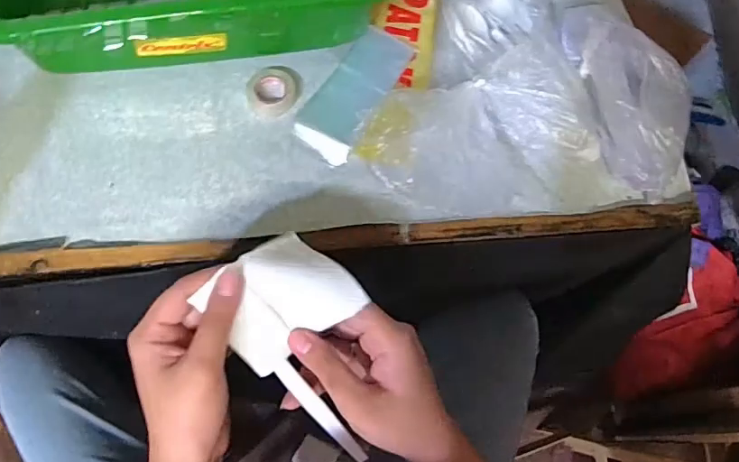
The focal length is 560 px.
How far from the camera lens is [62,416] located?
0.473 meters

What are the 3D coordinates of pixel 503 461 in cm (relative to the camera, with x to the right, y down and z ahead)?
(15.7, 26.5, 58.9)

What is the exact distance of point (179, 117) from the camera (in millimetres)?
440

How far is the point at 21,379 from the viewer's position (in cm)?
48.7

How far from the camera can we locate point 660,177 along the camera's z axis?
460mm

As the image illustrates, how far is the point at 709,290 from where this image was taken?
1068 millimetres

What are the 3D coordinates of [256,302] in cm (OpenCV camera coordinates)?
(-7.0, 4.4, 33.4)

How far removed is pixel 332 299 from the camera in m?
0.344

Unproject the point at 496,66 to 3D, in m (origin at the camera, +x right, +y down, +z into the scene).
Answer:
(0.111, -0.144, 0.460)

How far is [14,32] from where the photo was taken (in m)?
0.315

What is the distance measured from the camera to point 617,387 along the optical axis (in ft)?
3.929

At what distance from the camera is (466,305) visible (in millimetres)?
602
